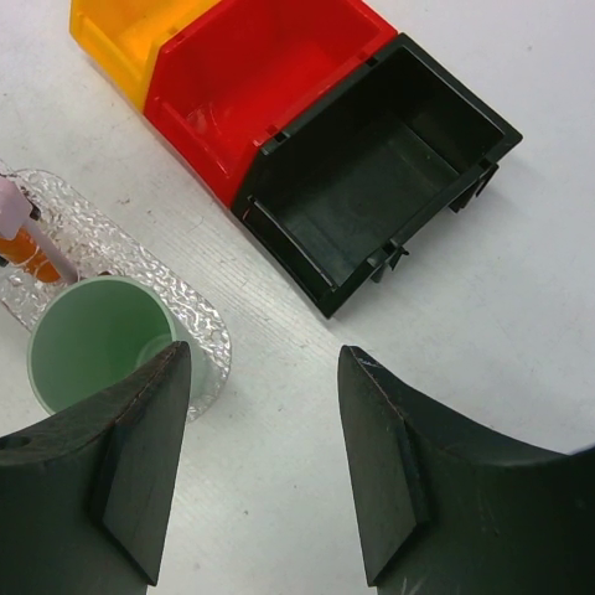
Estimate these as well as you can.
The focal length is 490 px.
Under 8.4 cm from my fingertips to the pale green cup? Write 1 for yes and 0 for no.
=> 0
